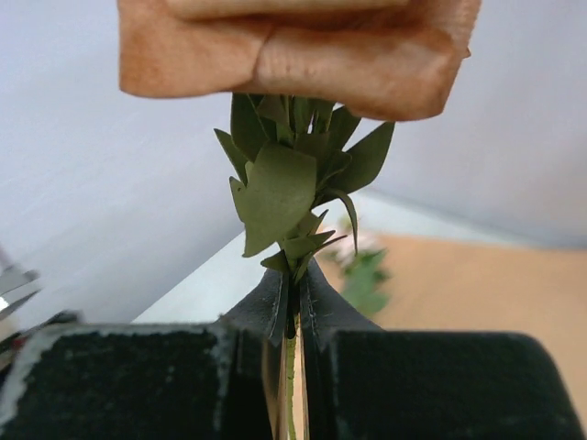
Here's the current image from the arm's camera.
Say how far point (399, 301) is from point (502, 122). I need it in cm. 30.0 cm
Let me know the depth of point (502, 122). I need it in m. 0.500 m
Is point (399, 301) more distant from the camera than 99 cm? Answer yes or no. no
